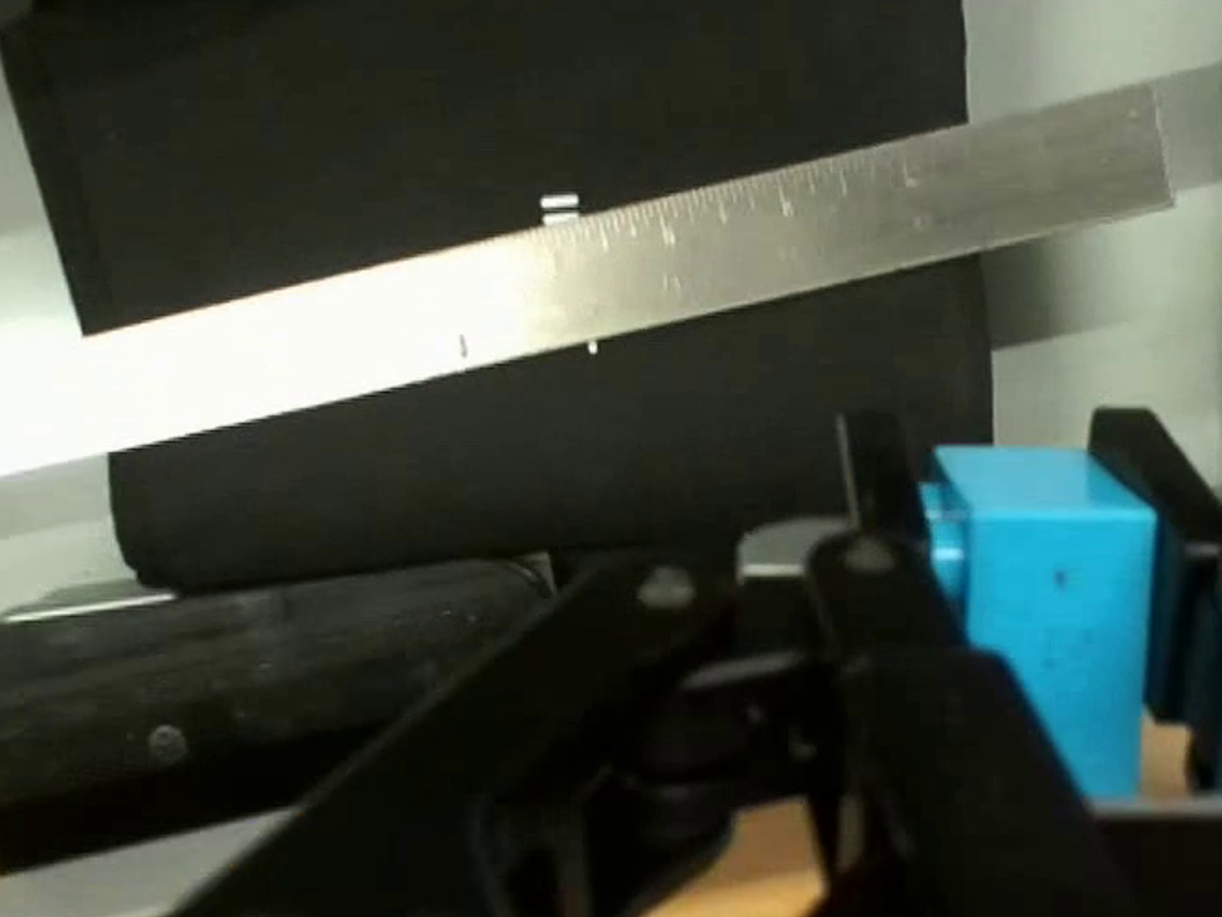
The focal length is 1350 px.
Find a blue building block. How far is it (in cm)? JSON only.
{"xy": [1063, 622], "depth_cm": 14.1}
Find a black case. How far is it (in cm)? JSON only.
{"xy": [500, 61], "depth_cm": 29.3}
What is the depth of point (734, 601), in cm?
12.1
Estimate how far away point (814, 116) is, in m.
0.292
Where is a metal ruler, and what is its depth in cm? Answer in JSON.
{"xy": [500, 304], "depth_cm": 29.6}
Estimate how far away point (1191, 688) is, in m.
0.138
